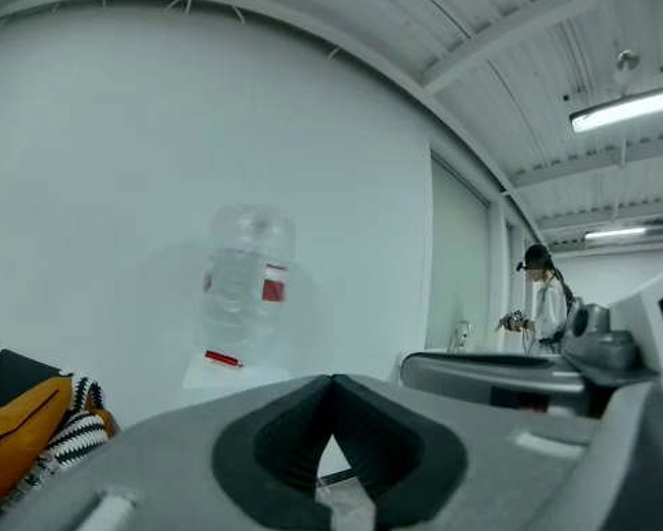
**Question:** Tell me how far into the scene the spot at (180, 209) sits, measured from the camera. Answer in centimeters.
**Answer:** About 68.7 cm.

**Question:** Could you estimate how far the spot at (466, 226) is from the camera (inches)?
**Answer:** About 81.0 in.

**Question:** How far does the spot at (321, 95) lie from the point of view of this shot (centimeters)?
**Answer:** About 105.2 cm.

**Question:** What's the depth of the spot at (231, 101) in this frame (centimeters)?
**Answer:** About 80.6 cm.

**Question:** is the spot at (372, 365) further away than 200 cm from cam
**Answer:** No.

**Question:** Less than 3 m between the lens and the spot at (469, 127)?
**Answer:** Yes.

